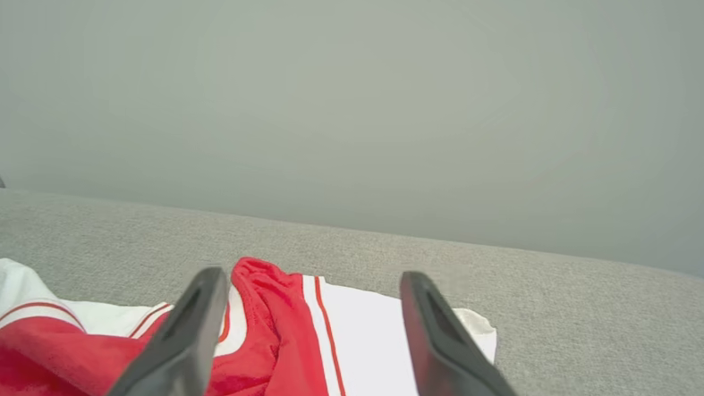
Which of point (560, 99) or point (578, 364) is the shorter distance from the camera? Looks like point (578, 364).
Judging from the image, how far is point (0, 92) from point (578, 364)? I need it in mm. Around 843 mm, point to point.
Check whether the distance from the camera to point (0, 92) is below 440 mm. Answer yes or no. no
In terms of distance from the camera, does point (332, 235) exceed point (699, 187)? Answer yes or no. no
